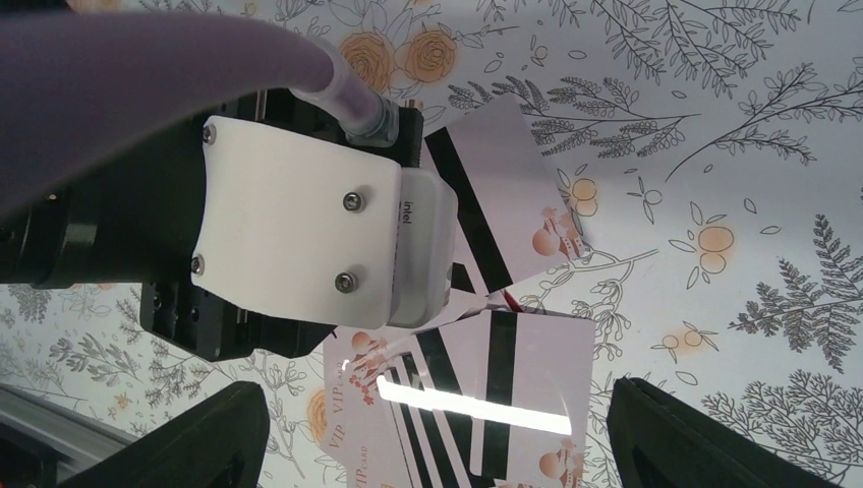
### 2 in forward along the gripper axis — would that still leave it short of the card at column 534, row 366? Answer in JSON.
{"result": true}

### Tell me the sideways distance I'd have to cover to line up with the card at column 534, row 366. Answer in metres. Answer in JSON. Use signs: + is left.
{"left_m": -0.044}

